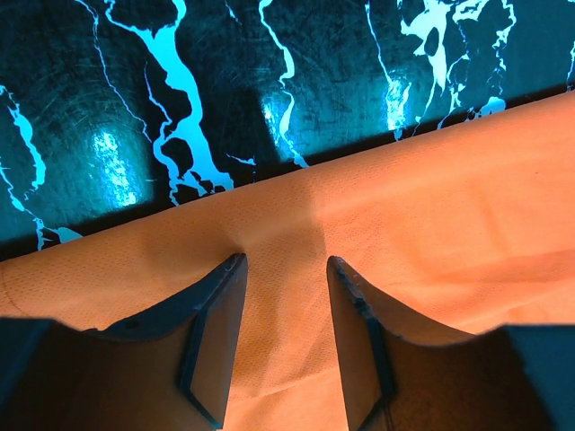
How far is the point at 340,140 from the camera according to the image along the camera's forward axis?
0.142 meters

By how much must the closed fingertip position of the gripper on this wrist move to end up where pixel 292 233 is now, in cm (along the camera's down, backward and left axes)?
(-1.3, -0.1, -0.3)

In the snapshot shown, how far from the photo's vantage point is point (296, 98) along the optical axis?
5.15 inches

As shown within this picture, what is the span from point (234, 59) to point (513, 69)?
12.0 centimetres

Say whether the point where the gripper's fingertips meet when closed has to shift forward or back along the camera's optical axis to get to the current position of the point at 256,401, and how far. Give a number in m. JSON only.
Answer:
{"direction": "forward", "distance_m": 0.038}

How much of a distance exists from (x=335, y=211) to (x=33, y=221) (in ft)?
0.376

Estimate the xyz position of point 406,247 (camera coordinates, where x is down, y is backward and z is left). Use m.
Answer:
(0.014, -0.168, -0.056)

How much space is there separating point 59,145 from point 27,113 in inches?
0.50

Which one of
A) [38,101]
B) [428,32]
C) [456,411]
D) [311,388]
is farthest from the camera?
[311,388]

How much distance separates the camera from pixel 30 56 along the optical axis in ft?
0.345

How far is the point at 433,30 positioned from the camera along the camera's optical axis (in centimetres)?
13.4

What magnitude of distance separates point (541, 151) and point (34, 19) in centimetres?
20.9

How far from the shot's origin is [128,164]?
0.410 ft

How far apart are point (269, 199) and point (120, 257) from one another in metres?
0.062

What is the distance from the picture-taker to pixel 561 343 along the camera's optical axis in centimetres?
3.3

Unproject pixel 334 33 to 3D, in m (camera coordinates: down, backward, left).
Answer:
(-0.067, -0.125, -0.016)

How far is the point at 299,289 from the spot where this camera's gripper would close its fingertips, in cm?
2.1

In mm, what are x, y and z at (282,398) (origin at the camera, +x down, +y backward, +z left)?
(99, -192, 3)

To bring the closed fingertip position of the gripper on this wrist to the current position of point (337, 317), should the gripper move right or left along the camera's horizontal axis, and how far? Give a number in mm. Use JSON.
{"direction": "right", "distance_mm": 20}

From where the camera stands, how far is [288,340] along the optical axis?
17.1cm

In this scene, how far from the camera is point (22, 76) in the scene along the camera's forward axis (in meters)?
0.107

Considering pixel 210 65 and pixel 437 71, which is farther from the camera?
pixel 437 71

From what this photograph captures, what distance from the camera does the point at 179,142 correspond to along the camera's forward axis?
0.415 ft

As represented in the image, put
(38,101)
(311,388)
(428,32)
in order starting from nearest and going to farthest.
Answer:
(38,101), (428,32), (311,388)

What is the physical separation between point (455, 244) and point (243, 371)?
12.2 centimetres
